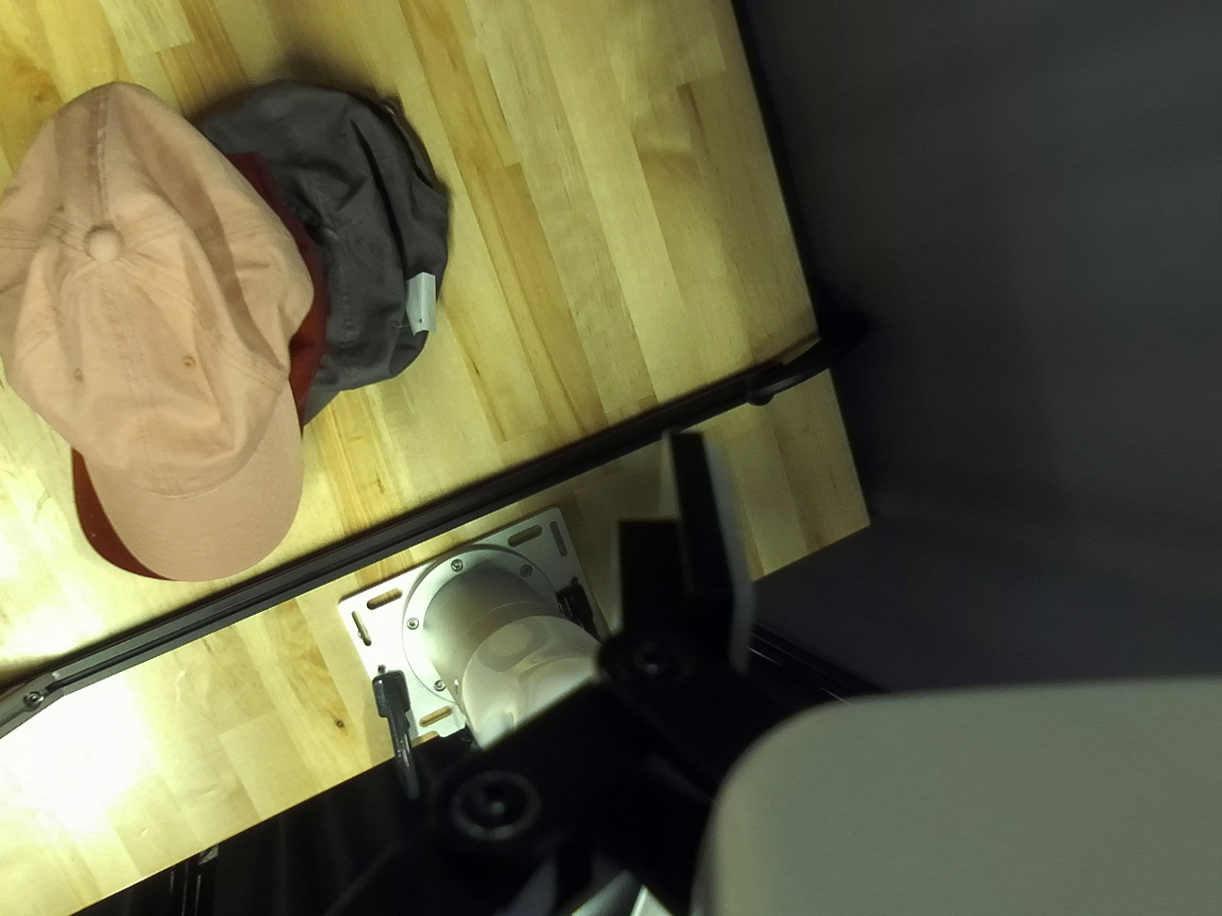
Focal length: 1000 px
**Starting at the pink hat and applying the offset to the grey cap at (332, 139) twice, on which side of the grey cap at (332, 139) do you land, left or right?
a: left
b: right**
b: right

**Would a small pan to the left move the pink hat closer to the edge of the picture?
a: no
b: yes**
a: no

